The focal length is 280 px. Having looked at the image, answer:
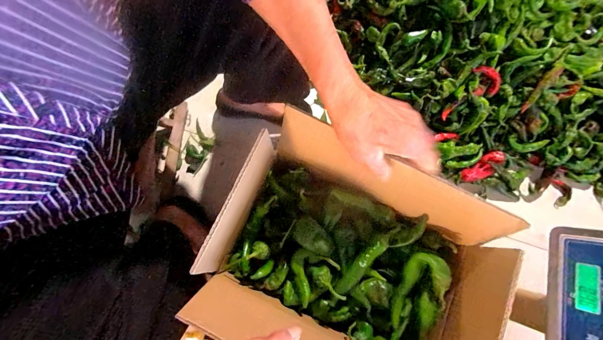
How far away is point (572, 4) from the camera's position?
21.61 inches

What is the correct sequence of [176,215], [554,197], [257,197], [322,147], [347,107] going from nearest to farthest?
[347,107], [322,147], [257,197], [176,215], [554,197]

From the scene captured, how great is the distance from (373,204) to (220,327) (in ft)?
0.770

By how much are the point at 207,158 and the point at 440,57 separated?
1.897ft

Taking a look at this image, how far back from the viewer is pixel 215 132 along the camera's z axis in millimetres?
698

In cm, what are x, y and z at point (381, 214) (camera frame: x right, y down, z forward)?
(10.9, 6.1, 38.2)

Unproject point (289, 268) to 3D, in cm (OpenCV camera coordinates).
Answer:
(-1.6, 13.1, 37.5)

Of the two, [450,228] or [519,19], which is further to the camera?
[519,19]

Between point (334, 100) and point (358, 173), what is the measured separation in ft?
0.398

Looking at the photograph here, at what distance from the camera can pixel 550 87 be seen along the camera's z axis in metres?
0.596

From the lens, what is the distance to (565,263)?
36.6 centimetres

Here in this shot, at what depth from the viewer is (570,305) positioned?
35.0cm

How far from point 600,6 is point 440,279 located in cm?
70.2

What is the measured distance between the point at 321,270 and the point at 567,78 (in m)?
0.680

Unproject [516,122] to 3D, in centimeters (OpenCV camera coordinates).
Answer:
(50.1, -11.2, 65.4)

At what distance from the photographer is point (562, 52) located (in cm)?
58.8

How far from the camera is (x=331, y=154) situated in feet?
1.147

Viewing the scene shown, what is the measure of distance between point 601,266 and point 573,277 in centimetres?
3.1

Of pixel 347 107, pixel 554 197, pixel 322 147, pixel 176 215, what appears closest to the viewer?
pixel 347 107

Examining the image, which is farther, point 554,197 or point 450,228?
point 554,197

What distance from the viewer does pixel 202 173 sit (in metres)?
0.679

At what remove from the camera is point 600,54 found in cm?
57.4

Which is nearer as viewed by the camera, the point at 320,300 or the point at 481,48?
the point at 320,300
